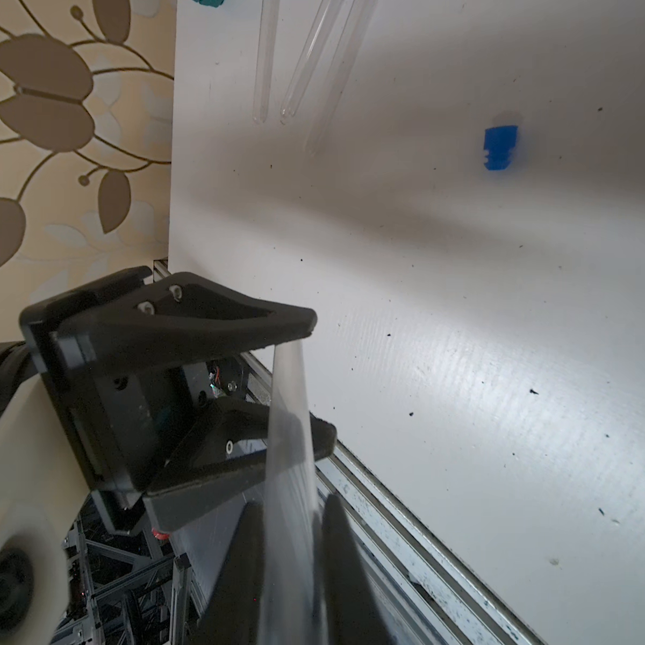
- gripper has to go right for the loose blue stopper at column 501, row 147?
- yes
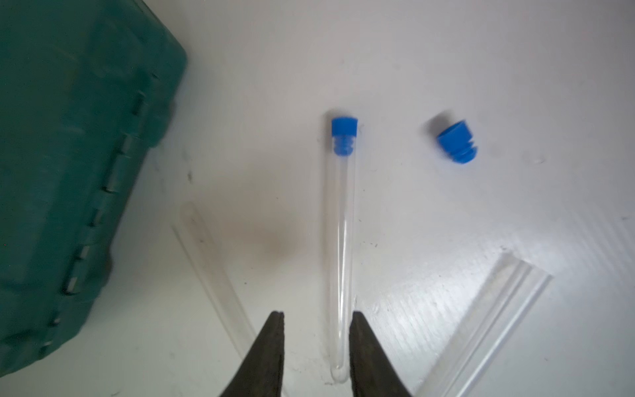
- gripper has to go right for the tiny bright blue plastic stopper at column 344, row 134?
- yes
